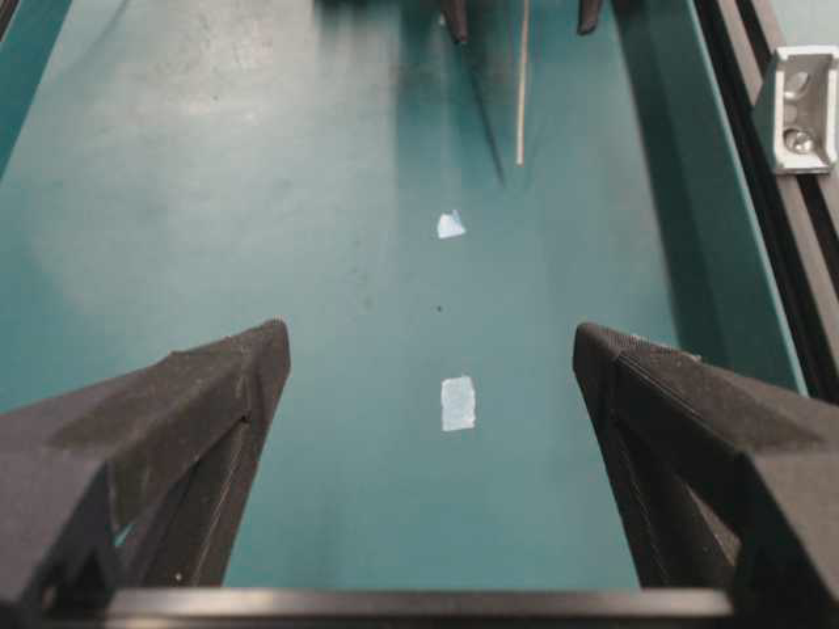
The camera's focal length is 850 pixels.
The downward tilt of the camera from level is 55°.
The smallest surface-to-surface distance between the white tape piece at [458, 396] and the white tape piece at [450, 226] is 0.058 meters.
